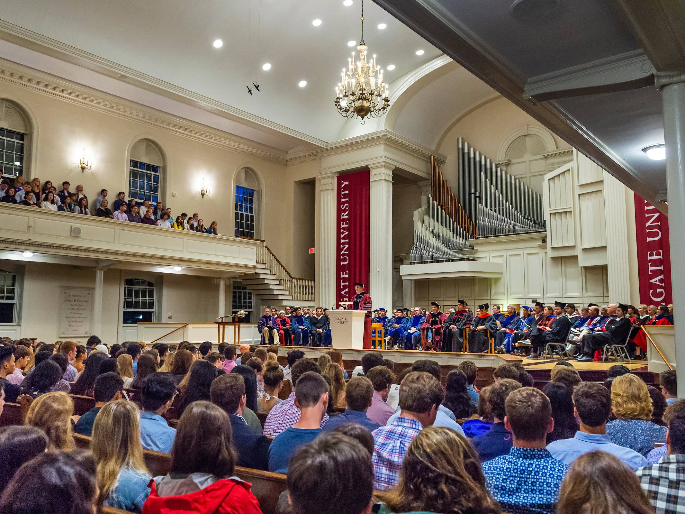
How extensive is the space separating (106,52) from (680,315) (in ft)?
41.2

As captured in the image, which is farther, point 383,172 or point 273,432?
point 383,172

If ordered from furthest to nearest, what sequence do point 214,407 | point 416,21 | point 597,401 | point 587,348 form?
point 587,348 → point 416,21 → point 597,401 → point 214,407

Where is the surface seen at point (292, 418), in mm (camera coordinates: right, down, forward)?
(-322, 1026, 3605)

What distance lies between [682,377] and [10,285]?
13.2 meters

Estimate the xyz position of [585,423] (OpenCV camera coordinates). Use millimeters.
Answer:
(1139, 779, 2698)

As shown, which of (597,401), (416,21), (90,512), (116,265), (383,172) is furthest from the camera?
(383,172)

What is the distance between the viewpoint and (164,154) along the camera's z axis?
15544 mm

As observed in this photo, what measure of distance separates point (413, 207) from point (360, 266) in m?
3.38

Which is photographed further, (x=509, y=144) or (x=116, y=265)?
(x=509, y=144)

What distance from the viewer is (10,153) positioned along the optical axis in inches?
503

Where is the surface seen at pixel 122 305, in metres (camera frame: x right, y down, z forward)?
(-5.64, 1.23, 14.39)

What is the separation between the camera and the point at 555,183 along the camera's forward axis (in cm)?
1375

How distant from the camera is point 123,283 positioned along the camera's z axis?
570 inches

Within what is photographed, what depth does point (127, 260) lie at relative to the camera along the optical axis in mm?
12956

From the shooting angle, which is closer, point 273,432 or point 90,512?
point 90,512

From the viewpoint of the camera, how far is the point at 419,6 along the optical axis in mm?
3449

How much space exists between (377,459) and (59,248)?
11.1 m

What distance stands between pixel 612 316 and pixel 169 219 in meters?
10.3

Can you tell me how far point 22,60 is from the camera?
40.1 ft

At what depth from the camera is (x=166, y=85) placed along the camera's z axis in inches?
536

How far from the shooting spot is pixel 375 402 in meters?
3.86

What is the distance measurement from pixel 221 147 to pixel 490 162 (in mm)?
7964
